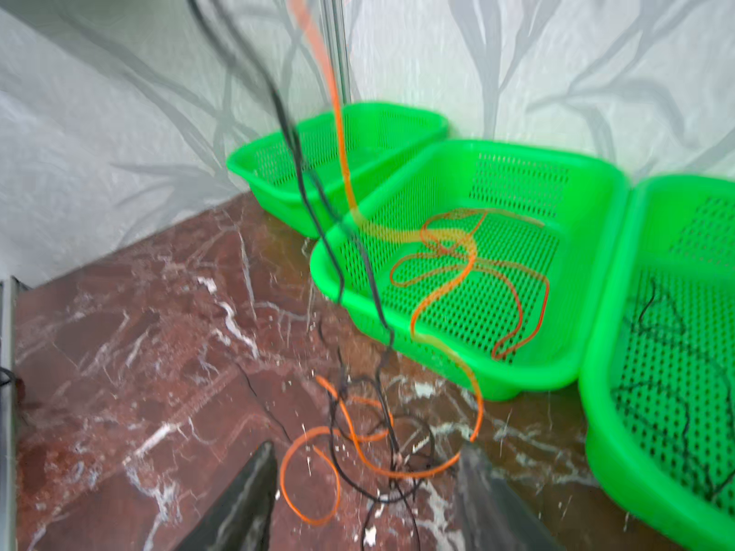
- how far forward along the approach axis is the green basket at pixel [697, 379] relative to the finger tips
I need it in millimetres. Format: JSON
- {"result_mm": 153}
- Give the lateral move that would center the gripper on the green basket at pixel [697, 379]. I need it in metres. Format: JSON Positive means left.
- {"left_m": -0.314}
